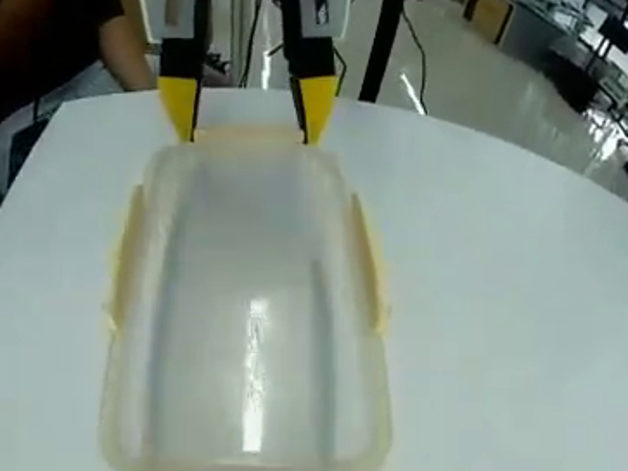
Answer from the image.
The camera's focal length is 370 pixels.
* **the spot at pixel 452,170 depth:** 38 centimetres
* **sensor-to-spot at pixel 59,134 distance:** 31 centimetres
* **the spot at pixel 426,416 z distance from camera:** 21 centimetres
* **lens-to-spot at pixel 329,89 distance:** 19 centimetres
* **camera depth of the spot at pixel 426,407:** 21 centimetres
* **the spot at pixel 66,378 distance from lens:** 18 centimetres
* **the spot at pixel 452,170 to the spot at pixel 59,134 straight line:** 42 centimetres
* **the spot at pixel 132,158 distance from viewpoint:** 30 centimetres
